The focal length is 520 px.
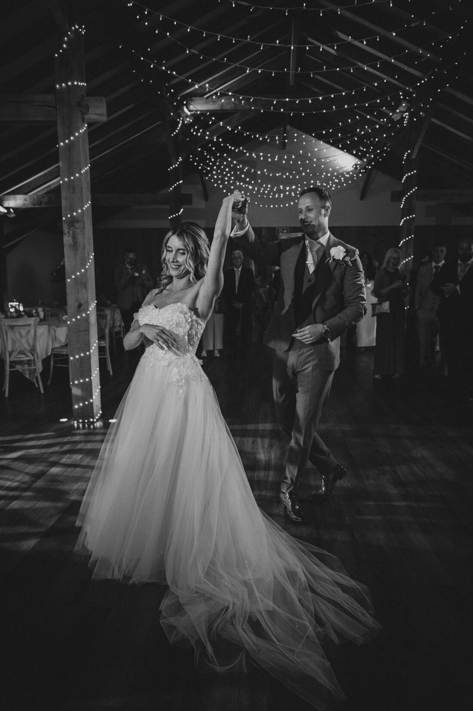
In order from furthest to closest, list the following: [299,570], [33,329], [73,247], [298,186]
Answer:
[298,186] → [33,329] → [73,247] → [299,570]

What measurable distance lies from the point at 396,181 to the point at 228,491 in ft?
41.8

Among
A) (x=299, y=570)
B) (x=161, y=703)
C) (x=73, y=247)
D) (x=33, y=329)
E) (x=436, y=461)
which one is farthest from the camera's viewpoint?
(x=33, y=329)

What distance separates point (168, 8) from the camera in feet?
19.5

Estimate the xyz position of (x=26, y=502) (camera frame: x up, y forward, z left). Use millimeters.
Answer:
(-785, 2750, 1119)

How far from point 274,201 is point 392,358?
8.17 metres

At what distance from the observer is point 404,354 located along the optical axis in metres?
7.07

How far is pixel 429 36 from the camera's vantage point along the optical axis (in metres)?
6.25

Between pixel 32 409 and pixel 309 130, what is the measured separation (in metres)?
10.5

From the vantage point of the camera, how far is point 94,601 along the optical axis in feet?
6.09

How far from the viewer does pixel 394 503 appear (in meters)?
2.75

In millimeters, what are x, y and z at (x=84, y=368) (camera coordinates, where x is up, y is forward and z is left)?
(-109, 4195, 1238)

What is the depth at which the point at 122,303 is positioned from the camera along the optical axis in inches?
299

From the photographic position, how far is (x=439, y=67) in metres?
6.50

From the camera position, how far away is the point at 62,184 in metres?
4.01

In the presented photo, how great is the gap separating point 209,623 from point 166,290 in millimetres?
1299

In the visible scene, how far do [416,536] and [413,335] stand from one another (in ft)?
17.3

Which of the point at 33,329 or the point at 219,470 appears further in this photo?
the point at 33,329

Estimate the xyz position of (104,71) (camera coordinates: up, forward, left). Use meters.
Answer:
(3.54, 6.42, 1.65)

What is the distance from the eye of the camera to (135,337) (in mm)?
2160

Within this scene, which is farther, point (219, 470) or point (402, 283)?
point (402, 283)

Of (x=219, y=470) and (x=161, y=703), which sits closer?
(x=161, y=703)

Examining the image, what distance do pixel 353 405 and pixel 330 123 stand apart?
351 inches
